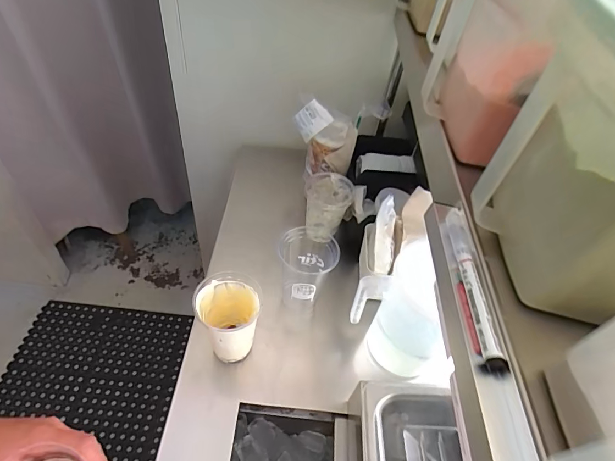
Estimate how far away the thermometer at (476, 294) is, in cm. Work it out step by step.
Edges: (449, 210), (498, 377)
Real span ≈ 13.4 cm
Span in pixels = √((498 − 449)² + (377 − 210)²) = 174 px
Focal length ≈ 370 px
Distance from the camera = focal length × real span ÷ span in pixels = 370 × 13.4 ÷ 174 = 28.5 cm
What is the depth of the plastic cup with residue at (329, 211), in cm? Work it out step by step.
Edges: (324, 172), (324, 242)
Real span ≈ 14.1 cm
Span in pixels = 242 − 172 = 70 px
Distance from the camera = focal length × real span ÷ span in pixels = 370 × 14.1 ÷ 70 = 74.5 cm
